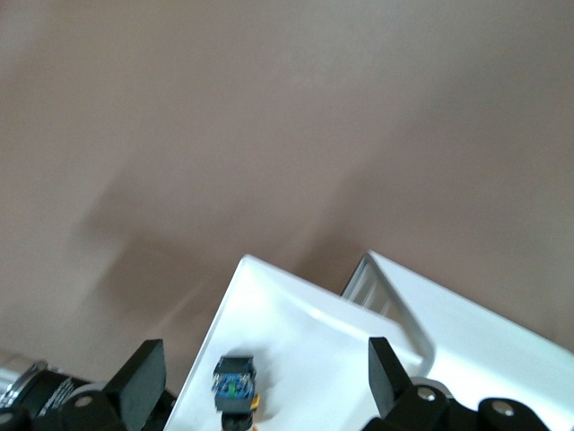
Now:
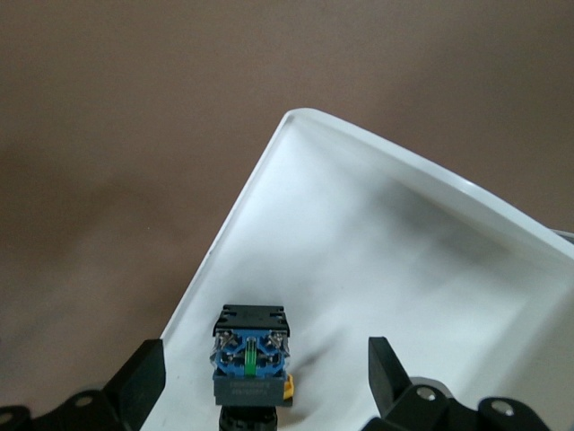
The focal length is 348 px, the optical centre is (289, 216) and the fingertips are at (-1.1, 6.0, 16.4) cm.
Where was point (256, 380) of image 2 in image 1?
[235, 399]
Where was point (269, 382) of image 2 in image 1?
[242, 400]
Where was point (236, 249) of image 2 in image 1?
[224, 327]
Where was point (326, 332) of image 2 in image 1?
[279, 370]
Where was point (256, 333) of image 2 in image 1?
[234, 375]
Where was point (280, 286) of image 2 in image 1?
[250, 345]
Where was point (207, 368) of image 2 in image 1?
[212, 392]
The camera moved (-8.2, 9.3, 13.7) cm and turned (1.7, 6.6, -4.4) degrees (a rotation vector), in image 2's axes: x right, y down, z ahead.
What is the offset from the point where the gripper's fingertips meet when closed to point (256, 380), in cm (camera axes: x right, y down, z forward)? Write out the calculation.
Same point in image 1: (235, 399)
Lens distortion: small
Without the rotation = (235, 399) rotated by (-1.7, -6.6, 4.4) degrees = (177, 411)
Shift in x = 177 - 256 = -79 px
Pixels from centre = 177 - 289 = -112 px
Depth = (focal length · move right - pixels from centre · move ahead) / shift = (348 · (-8.2) - (-112) · 13.7) / (-79) = (-2853.6 - (-1534.4)) / (-79) = -1319.2 / (-79) = 16.7 cm
Right of the camera = (x - centre x) · depth / focal length = (256 - 289) · 16.7 / 348 = -1.6 cm
Down from the camera = (y - centre y) · depth / focal length = (380 - 216) · 16.7 / 348 = 7.9 cm
From the fingertips = (right, down, depth) - fingertips = (-1.6, 7.9, 16.7) - (-1.1, 6.0, 16.4) = (-0.5, 1.9, 0.3) cm
Would the fingertips close on that exact spot? no
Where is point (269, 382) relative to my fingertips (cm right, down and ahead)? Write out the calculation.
Same point in image 1: (242, 400)
Lens distortion: small
Without the rotation = (242, 400) rotated by (-1.7, -6.6, 4.4) degrees = (184, 412)
Shift in x = 184 - 269 = -85 px
Pixels from centre = 184 - 289 = -105 px
Depth = (focal length · move right - pixels from centre · move ahead) / shift = (348 · (-8.2) - (-105) · 13.7) / (-85) = (-2853.6 - (-1438.5)) / (-85) = -1415.1 / (-85) = 16.6 cm
Right of the camera = (x - centre x) · depth / focal length = (269 - 289) · 16.6 / 348 = -1.0 cm
Down from the camera = (y - centre y) · depth / focal length = (382 - 216) · 16.6 / 348 = 7.9 cm
From the fingertips = (right, down, depth) - fingertips = (-1.0, 7.9, 16.6) - (-1.1, 6.0, 16.4) = (0.1, 1.9, 0.2) cm
Would the fingertips close on that exact spot? no
